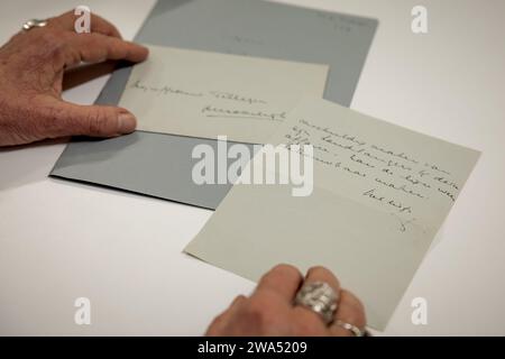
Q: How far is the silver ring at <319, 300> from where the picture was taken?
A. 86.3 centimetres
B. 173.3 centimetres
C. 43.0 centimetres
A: C
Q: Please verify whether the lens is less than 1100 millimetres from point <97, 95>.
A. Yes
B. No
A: A
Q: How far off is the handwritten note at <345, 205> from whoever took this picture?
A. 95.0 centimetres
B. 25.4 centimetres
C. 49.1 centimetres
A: C
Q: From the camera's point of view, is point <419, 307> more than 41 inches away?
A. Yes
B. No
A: B
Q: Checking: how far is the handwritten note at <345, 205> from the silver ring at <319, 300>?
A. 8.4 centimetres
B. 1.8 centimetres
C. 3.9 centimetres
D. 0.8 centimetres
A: A
